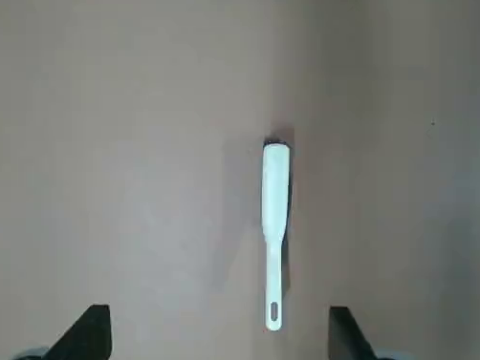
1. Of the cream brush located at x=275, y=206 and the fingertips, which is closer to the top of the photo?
The cream brush located at x=275, y=206 is closer to the top edge than the fingertips.
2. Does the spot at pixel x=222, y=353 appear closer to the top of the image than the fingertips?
No.
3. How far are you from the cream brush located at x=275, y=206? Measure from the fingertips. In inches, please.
About 15.8 in straight-line.
